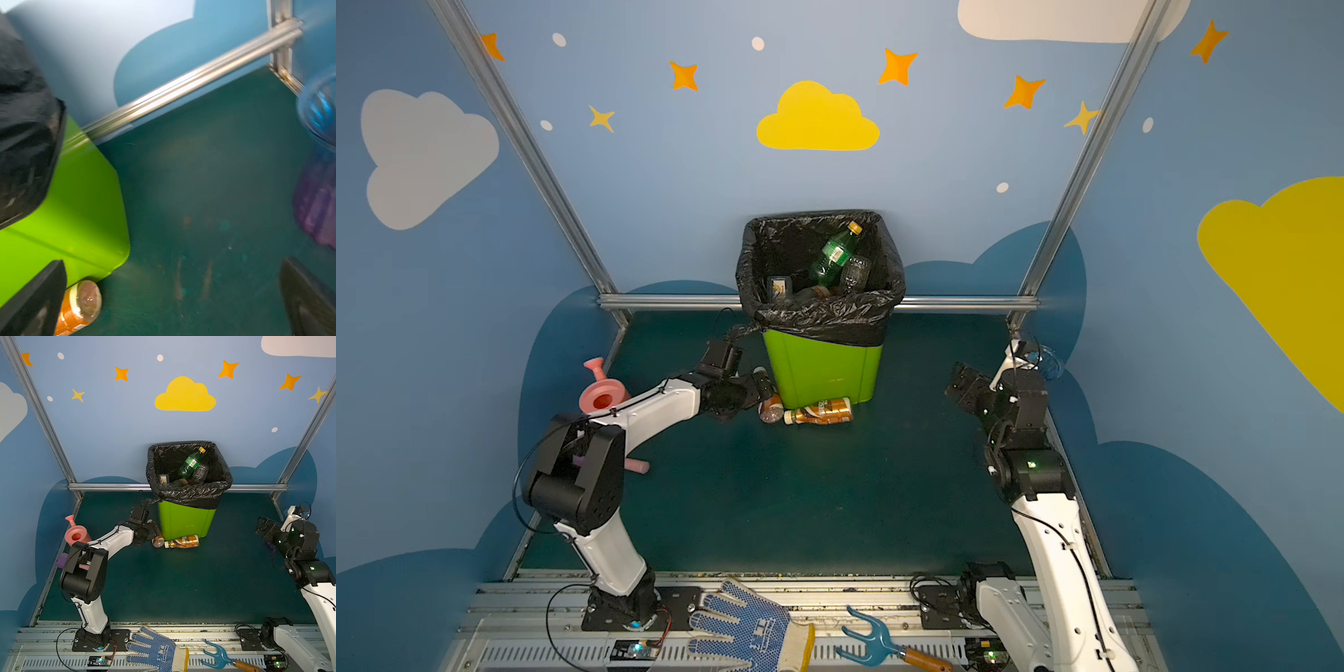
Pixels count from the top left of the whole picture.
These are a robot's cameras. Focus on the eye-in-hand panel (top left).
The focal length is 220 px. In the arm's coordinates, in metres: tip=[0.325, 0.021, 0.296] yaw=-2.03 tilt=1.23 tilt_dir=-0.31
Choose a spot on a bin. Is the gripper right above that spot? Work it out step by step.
Bin: pixel (53, 235)
Spot straight below the gripper: (248, 327)
Offset right in the picture: about -0.196 m
Offset up in the picture: about 0.082 m
Picture right, in the arm's axes = (cos(yaw), sin(yaw)) = (cos(-2.03), sin(-2.03)) = (-0.443, -0.896)
Picture up, in the arm's axes = (-sin(yaw), cos(yaw)) = (0.896, -0.443)
Move = offset right * picture right + offset up * picture up = -0.196 * (-0.443, -0.896) + 0.082 * (0.896, -0.443) = (0.160, 0.139) m
Goal = tip + move = (0.325, 0.021) + (0.160, 0.139) = (0.485, 0.160) m
Length of the move = sqrt(0.160^2 + 0.139^2) = 0.212 m
Lined up (within 0.02 m)? 0.212 >= 0.02, so no
